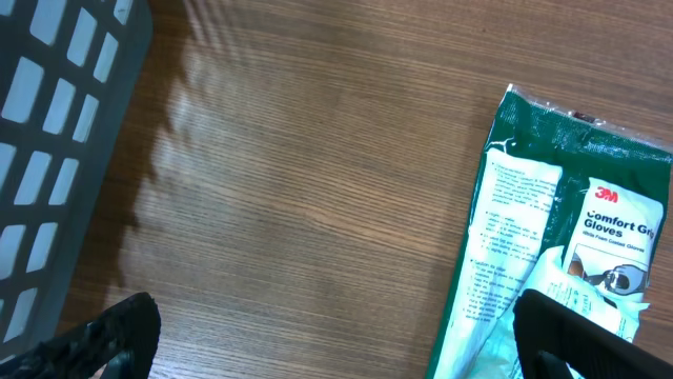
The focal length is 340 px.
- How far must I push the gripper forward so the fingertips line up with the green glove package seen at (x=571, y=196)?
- 14 cm
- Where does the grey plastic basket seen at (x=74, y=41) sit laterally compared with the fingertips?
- 13 cm left
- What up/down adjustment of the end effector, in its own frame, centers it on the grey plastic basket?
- 6 cm up
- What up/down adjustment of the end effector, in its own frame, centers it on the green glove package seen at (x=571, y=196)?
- 3 cm down
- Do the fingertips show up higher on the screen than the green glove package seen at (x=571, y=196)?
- no
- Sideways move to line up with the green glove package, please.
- 16 cm right
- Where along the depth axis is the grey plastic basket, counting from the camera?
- 16 cm
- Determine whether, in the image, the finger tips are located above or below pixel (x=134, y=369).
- above
